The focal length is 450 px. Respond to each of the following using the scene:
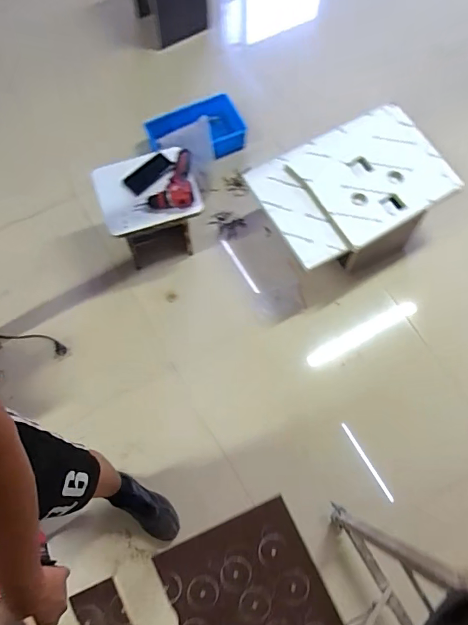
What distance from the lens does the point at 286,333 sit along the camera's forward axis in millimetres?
1604

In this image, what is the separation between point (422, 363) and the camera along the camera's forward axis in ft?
5.746

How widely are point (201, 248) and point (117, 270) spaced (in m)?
0.329

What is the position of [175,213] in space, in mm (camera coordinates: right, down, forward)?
(-181, -281, 1493)

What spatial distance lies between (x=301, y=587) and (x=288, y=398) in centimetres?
105.4

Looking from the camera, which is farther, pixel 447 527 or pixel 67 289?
pixel 67 289

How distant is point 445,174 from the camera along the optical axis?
1.594 m

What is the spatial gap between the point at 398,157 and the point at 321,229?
36.1 cm

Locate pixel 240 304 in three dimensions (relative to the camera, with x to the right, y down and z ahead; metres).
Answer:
(0.022, -0.009, 1.665)

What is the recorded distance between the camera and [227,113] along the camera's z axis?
1983mm

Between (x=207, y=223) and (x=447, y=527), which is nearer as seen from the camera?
(x=447, y=527)

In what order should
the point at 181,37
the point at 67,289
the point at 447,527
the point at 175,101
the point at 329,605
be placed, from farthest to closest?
the point at 175,101, the point at 181,37, the point at 67,289, the point at 447,527, the point at 329,605

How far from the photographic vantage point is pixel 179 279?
1.700 meters

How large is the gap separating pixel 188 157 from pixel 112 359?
708mm

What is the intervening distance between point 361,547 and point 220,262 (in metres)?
1.088

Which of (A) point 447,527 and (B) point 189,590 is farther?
(A) point 447,527

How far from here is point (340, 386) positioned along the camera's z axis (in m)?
1.795

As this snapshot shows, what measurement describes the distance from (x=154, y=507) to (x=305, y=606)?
95.1cm

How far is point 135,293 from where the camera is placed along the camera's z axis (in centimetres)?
167.6

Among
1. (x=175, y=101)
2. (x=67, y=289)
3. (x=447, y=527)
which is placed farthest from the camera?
(x=175, y=101)

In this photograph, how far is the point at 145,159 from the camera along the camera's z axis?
1619 mm

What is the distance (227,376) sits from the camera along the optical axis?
155.7 centimetres

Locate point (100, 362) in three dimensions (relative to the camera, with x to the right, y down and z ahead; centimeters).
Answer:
(-47.4, 19.1, 157.9)
